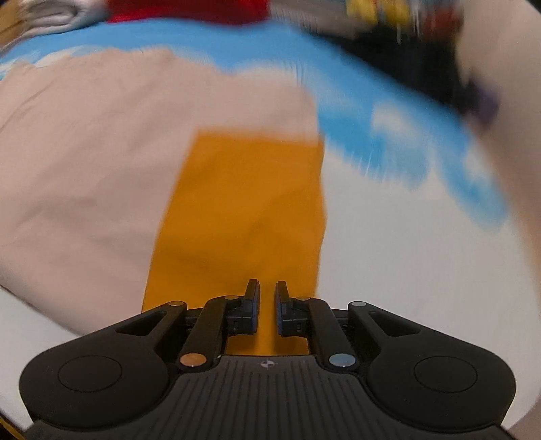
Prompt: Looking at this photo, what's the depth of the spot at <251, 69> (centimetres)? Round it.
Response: Roughly 45 cm from the viewpoint.

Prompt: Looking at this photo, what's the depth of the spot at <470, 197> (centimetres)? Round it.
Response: Roughly 41 cm from the viewpoint.

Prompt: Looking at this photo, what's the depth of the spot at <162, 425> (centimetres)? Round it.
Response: Roughly 3 cm from the viewpoint.

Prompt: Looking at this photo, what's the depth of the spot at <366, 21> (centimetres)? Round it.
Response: Roughly 89 cm from the viewpoint.

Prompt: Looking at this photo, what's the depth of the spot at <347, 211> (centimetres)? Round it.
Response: Roughly 28 cm from the viewpoint.

